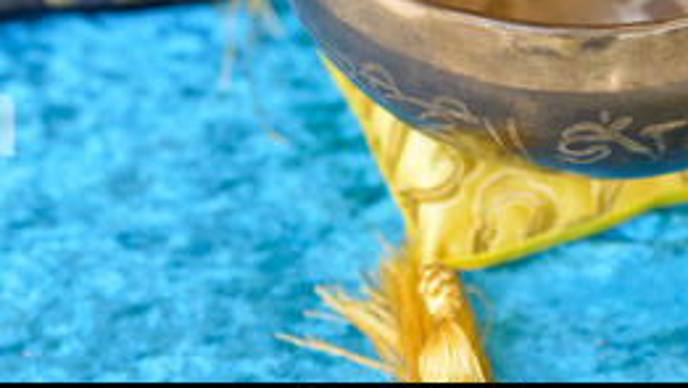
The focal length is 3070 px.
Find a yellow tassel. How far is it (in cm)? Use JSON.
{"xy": [409, 323], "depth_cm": 71.6}
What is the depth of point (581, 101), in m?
0.664
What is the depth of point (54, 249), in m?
0.742
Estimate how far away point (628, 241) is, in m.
0.742
